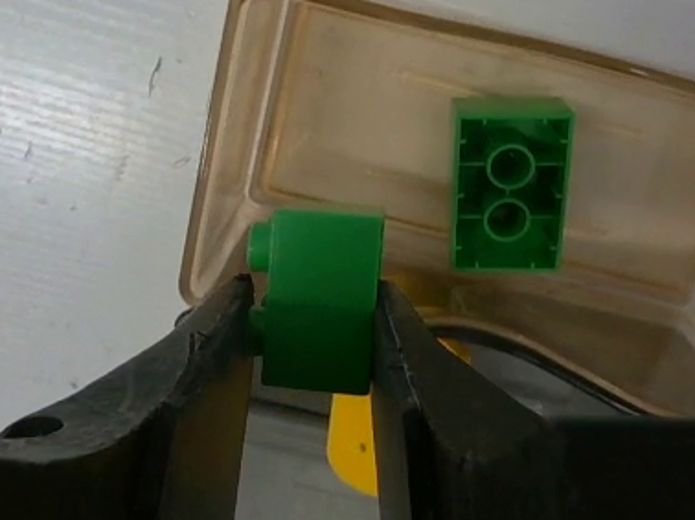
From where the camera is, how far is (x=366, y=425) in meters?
0.23

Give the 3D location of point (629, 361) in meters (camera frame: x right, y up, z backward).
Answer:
(0.095, -0.034, -0.246)

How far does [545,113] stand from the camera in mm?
193

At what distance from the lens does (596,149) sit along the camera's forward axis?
221 mm

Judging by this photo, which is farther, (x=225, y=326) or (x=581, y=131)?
(x=581, y=131)

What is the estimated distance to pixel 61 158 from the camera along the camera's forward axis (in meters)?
0.23

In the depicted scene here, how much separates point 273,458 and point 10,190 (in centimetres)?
13.2

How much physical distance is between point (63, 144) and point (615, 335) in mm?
191

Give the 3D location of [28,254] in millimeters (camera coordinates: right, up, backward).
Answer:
(-109, 2, -245)

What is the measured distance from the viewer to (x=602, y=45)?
0.21 m

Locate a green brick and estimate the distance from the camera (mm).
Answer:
[322, 294], 138 mm

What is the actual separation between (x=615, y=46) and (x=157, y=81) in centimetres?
13.7

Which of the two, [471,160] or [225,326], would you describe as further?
[471,160]

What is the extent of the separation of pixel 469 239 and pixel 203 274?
79 millimetres

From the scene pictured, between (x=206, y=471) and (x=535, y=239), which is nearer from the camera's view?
(x=206, y=471)

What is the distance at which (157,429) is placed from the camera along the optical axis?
0.08m

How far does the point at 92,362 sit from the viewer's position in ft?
0.86

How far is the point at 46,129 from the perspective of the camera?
0.23 meters
